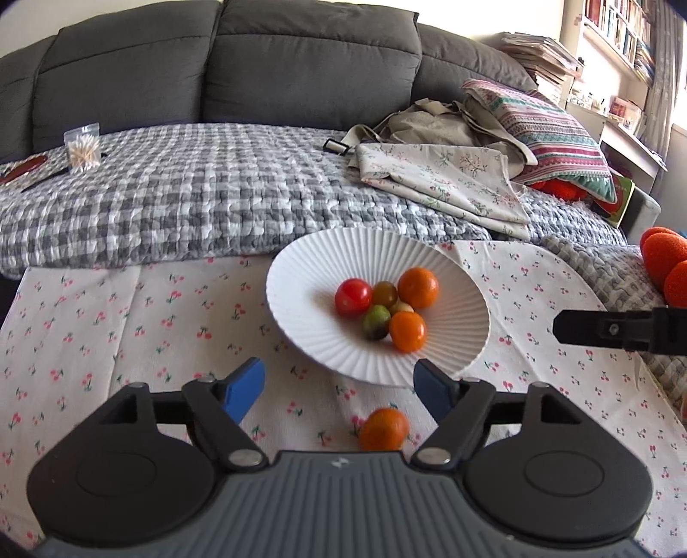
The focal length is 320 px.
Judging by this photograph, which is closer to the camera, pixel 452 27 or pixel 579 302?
pixel 579 302

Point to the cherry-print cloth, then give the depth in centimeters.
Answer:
(129, 309), 28.1 centimeters

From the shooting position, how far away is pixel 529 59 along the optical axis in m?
0.84

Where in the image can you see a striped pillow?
[554,129]

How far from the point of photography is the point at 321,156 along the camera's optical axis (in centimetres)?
55.6

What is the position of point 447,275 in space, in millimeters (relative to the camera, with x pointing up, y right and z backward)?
(14, 121, -342)

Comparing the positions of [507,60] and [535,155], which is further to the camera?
[507,60]

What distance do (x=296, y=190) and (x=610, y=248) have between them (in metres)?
0.59

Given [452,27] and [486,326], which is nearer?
[486,326]

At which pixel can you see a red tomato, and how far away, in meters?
(353, 297), 0.296 meters

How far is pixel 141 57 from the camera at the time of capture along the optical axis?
56.4 cm

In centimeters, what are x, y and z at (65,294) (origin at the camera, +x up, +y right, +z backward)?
(-0.7, -32.0, -27.3)

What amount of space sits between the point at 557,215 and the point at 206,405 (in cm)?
71.1

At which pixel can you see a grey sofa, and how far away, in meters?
(301, 69), 0.681 meters

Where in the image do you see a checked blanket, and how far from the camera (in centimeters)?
(193, 193), 36.0 centimeters

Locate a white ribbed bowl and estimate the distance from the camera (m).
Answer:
(455, 344), 0.271 m

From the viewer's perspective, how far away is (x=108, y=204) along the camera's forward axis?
318 mm

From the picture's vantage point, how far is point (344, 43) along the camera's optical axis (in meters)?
0.68

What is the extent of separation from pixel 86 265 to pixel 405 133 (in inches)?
25.57

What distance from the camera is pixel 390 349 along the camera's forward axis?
0.28 m

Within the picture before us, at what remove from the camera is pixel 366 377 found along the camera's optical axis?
22.1cm

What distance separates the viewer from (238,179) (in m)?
0.39

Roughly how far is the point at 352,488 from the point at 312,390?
200 mm
